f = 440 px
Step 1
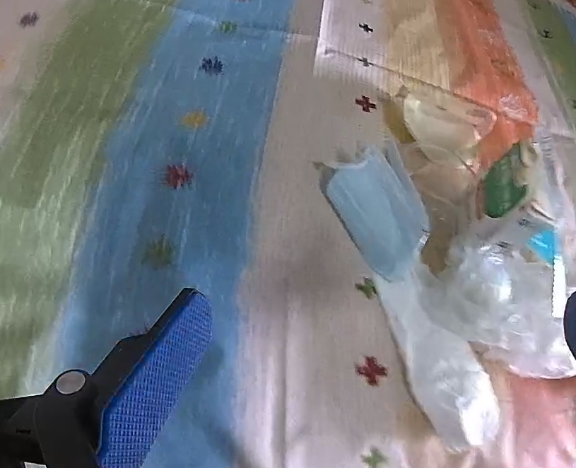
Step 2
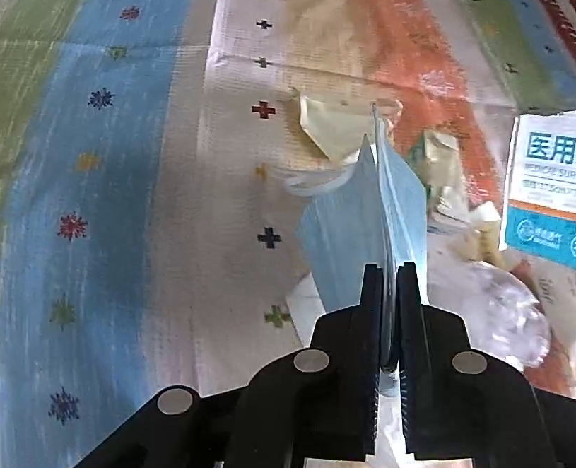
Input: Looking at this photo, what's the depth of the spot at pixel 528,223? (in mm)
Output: Maybe 201mm.
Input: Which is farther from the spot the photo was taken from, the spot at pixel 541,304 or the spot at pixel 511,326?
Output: It's the spot at pixel 541,304.
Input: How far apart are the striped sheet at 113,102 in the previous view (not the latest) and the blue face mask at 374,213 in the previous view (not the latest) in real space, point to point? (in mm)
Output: I'd say 216mm.
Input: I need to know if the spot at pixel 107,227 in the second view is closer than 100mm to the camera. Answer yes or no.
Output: No
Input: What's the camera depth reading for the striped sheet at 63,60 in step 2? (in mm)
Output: Roughly 333mm from the viewpoint.
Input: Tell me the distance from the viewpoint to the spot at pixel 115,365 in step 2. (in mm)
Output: Maybe 246mm.
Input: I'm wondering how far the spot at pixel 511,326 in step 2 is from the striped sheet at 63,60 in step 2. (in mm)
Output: Best guess: 413mm.
